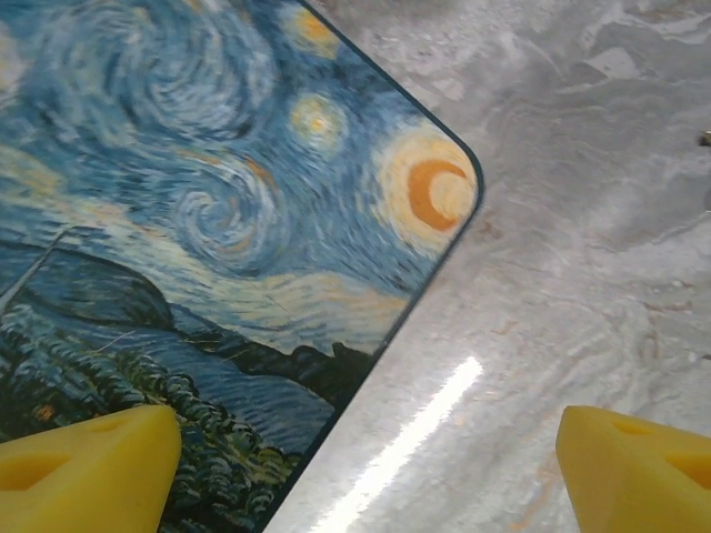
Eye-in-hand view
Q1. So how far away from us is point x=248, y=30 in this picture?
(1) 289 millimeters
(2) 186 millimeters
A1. (2)

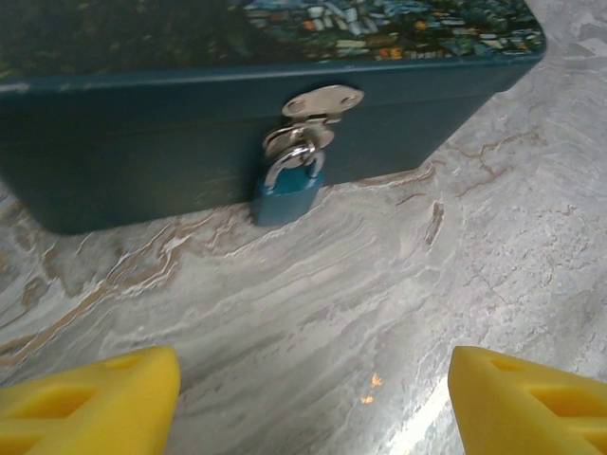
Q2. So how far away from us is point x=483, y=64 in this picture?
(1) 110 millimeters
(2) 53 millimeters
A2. (1)

